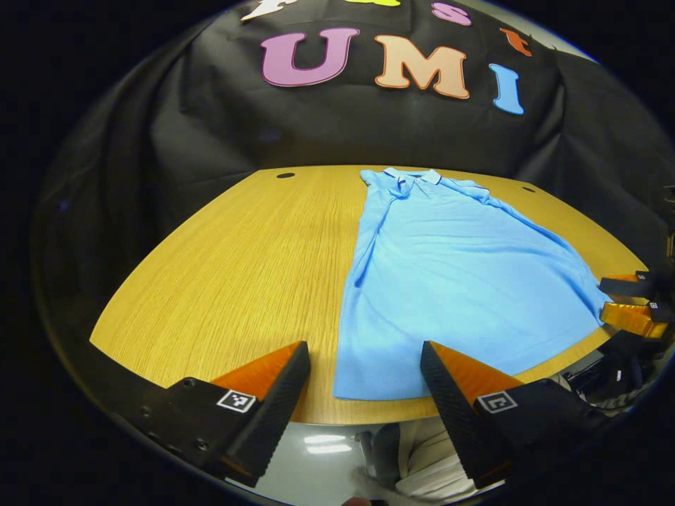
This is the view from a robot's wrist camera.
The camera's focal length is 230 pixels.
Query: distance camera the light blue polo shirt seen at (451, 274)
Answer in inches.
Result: Seen from the camera, the light blue polo shirt seen at (451, 274) lies at a depth of 8.4 inches.
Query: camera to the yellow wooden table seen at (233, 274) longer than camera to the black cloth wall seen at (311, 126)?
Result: no
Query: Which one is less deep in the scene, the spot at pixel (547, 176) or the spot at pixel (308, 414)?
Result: Of the spot at pixel (547, 176) and the spot at pixel (308, 414), nearest the camera position is the spot at pixel (308, 414).
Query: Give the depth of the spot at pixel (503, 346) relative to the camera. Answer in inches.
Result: The spot at pixel (503, 346) has a depth from the camera of 5.2 inches.
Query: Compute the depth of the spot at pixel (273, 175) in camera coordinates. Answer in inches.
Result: From the lens, the spot at pixel (273, 175) is about 24.0 inches away.
